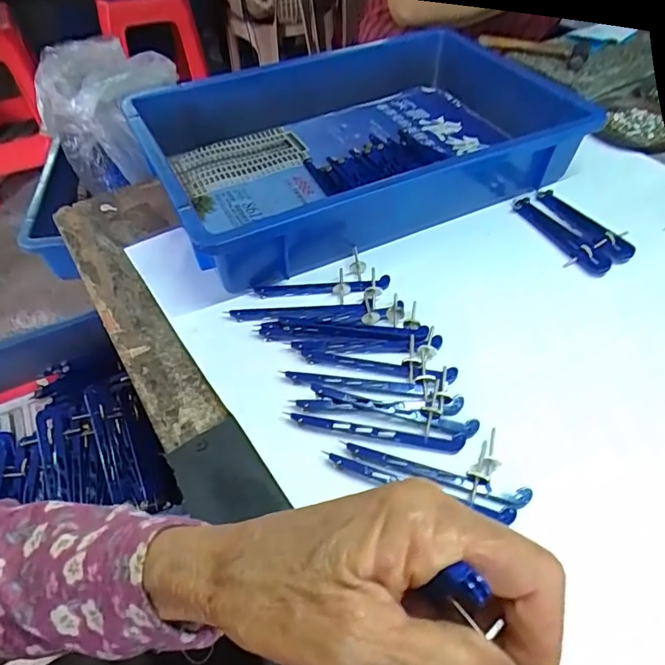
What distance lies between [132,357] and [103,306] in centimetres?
7.3

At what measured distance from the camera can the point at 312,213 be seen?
39.7 cm

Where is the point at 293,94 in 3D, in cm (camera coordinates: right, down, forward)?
(-4.7, -28.5, 60.0)

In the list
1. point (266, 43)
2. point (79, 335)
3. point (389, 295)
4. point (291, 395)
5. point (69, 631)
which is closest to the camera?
point (69, 631)

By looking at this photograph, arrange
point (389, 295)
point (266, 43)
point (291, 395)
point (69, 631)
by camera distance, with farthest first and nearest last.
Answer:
point (266, 43), point (389, 295), point (291, 395), point (69, 631)

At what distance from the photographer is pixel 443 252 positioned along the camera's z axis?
0.455 meters

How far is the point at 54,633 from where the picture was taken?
0.184 metres

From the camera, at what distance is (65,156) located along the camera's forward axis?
683mm

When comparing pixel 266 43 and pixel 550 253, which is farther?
pixel 266 43

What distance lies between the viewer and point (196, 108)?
60.1 centimetres

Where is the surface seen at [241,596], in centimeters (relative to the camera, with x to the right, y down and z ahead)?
(-2.6, 7.5, 14.3)

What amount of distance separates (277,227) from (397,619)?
0.311m

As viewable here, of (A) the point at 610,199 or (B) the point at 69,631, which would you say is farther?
(A) the point at 610,199

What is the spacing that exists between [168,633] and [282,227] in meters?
0.286

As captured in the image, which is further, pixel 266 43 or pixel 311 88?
pixel 266 43

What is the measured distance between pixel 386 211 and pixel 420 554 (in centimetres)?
35.3

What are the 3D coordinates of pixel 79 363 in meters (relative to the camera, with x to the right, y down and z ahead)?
(-0.306, 0.038, 0.607)

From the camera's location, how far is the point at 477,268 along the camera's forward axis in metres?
0.452

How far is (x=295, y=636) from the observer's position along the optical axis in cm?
13.0

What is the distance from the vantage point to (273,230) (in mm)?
394

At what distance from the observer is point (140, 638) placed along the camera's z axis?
0.181 meters

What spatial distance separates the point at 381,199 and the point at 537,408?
0.792 feet

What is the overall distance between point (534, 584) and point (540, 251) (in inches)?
15.32
